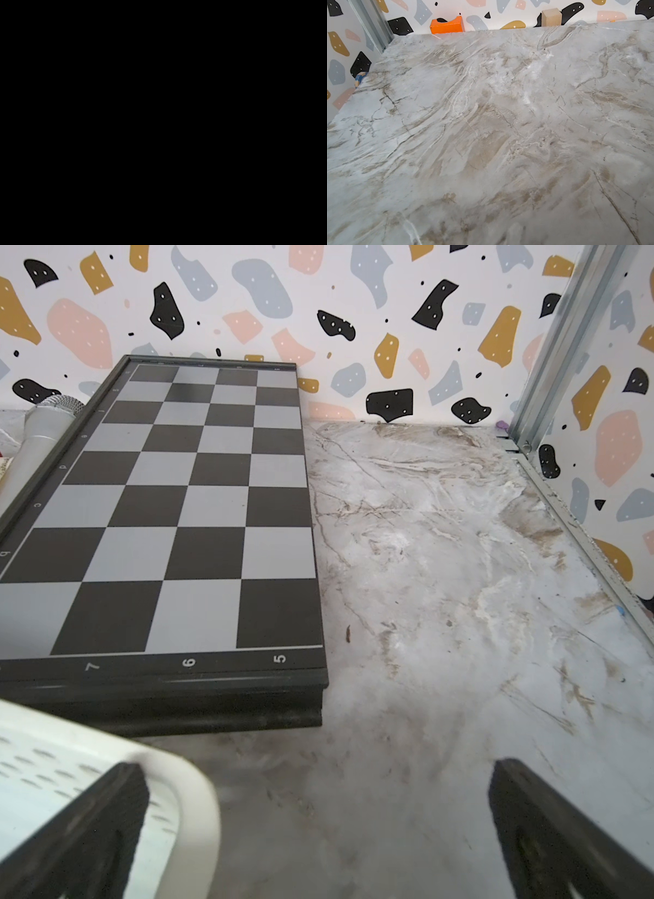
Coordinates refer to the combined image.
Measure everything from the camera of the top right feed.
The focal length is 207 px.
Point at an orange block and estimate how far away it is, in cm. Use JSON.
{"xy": [446, 25], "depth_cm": 38.7}
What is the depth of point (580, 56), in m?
0.311
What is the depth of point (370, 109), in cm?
28.2
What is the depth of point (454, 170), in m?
0.212
